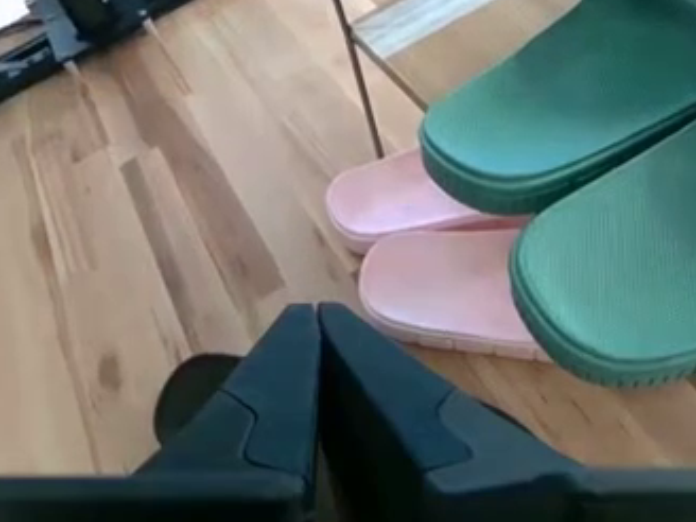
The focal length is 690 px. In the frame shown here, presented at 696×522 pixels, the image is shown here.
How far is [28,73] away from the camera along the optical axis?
2.479ft

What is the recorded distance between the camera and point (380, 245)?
50.6 cm

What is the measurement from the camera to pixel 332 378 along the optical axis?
90 mm

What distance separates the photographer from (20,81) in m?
0.755

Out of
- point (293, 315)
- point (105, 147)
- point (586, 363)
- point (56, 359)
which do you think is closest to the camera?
point (293, 315)

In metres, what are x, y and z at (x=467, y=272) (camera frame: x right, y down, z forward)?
(0.079, 0.007, 0.482)

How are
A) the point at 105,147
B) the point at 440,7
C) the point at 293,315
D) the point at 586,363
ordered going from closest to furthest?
the point at 293,315
the point at 586,363
the point at 440,7
the point at 105,147

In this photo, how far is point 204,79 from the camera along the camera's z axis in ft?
2.278

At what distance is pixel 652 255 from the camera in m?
0.276

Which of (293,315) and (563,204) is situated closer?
(293,315)

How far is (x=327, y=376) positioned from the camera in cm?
9.0

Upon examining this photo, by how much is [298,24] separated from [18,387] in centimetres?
45.2

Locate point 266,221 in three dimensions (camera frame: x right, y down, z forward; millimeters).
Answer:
(-69, -33, 566)

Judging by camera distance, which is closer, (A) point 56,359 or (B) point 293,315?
(B) point 293,315

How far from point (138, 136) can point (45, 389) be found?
0.896 feet

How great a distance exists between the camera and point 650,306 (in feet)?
0.867

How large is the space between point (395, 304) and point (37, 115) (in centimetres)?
49.5

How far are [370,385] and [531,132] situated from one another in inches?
10.36

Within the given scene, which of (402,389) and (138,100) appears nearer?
(402,389)

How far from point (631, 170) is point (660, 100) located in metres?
0.044

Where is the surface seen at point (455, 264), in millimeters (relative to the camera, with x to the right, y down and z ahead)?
(71, 1, 488)

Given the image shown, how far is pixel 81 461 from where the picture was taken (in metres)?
0.474

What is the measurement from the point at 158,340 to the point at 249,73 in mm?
305
